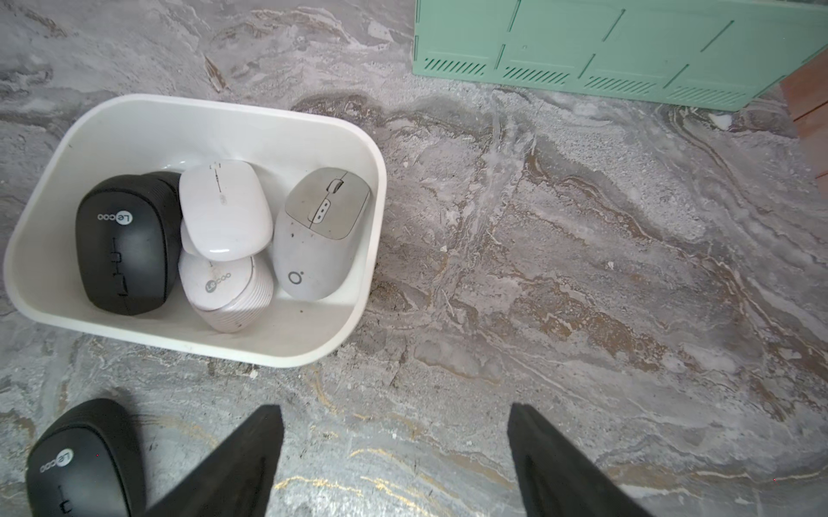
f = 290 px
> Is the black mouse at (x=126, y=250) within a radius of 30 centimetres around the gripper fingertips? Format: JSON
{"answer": true}
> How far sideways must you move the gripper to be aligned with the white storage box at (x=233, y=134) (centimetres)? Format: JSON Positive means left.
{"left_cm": 14.2}
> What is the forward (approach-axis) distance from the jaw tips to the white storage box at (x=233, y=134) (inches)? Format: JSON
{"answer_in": 7.9}
